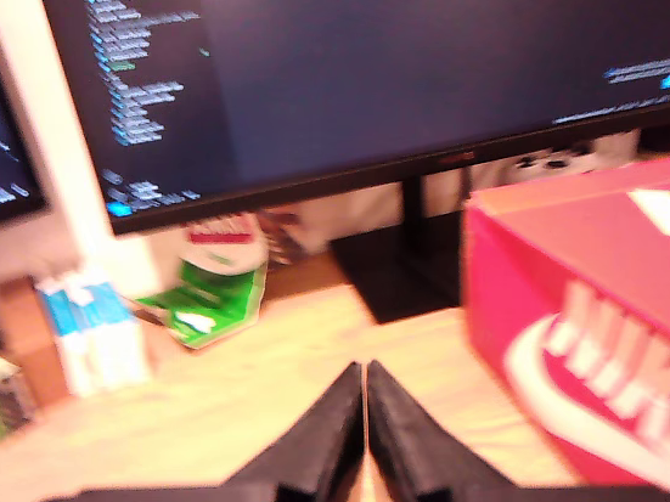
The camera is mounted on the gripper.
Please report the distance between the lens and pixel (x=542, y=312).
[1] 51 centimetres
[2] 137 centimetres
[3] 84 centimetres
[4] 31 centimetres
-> 4
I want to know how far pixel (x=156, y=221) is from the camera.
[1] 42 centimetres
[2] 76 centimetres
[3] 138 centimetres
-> 1
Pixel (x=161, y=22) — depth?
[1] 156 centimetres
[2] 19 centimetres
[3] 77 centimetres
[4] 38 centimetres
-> 4
